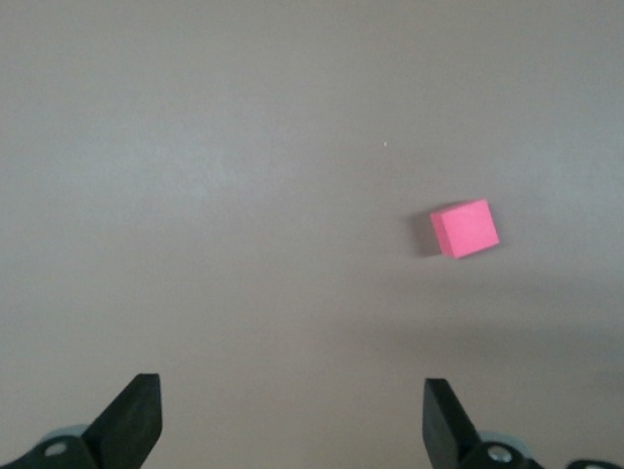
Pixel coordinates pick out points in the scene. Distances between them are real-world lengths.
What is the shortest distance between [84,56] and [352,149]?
0.393 m

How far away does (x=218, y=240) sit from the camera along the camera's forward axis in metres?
0.625

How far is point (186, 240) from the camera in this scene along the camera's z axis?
2.055 ft

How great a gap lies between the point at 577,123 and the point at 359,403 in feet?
1.614

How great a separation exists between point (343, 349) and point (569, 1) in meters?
0.567

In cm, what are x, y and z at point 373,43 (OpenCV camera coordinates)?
(8.4, -26.1, 60.7)

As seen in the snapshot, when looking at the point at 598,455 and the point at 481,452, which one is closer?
the point at 481,452

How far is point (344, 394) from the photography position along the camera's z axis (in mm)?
628

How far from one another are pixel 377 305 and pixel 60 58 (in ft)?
1.831

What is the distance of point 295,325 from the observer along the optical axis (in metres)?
0.626

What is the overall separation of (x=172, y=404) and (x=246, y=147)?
14.89 inches

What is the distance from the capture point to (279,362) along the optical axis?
0.629 metres

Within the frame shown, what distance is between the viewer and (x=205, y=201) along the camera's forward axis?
62.3cm

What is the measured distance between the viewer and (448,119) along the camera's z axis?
1.993 ft

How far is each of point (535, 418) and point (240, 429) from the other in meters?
0.418

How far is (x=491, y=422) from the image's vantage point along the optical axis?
622 millimetres

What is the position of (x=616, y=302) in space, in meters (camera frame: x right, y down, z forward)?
(0.424, 0.094, 0.610)

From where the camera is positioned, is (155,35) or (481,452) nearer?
(481,452)

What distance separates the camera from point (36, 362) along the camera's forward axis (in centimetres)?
64.1

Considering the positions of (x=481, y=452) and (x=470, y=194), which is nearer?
(x=481, y=452)

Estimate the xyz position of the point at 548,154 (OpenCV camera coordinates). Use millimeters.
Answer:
(325, -110, 605)
